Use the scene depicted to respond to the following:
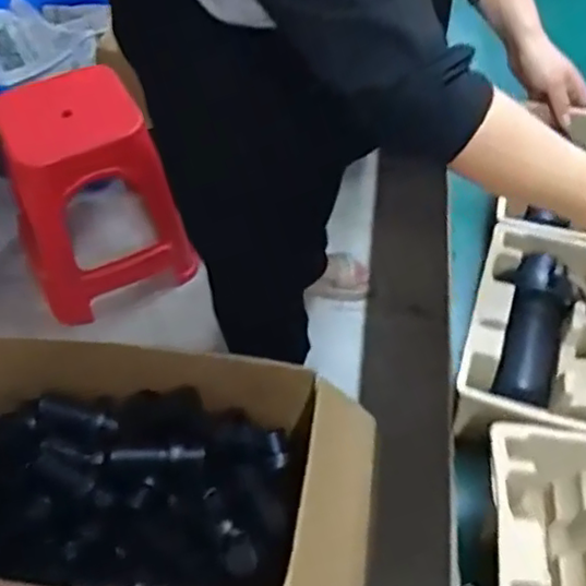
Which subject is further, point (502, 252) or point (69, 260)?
point (69, 260)

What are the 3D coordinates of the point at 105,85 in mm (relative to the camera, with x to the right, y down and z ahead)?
(-423, -467, 1552)

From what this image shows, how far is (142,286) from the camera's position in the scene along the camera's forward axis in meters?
1.771

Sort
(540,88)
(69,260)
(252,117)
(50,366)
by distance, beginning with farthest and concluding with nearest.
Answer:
(69,260) → (50,366) → (252,117) → (540,88)

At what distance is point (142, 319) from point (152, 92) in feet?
3.210

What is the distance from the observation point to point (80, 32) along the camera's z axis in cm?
206.5

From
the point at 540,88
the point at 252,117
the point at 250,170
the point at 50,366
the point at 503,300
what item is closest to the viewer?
the point at 503,300

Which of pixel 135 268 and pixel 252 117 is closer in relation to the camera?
pixel 252 117

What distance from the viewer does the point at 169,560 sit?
129.3 cm

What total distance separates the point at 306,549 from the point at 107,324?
87.5 cm

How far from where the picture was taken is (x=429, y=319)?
1.611 metres

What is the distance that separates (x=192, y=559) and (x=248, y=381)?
0.347 meters

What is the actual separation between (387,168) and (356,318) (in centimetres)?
39.1

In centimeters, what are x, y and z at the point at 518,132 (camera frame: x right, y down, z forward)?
(19.4, -13.7, 59.2)

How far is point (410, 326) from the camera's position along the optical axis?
1.640 metres

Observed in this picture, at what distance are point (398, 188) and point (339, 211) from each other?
16.3 cm

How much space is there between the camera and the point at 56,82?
1630mm

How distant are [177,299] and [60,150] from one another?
507 millimetres

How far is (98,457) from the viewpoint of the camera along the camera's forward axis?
51.82 inches

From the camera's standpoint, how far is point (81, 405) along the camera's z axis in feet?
4.325

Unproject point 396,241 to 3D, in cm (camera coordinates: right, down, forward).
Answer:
(26.4, -13.1, 176.2)

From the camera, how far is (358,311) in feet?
5.726
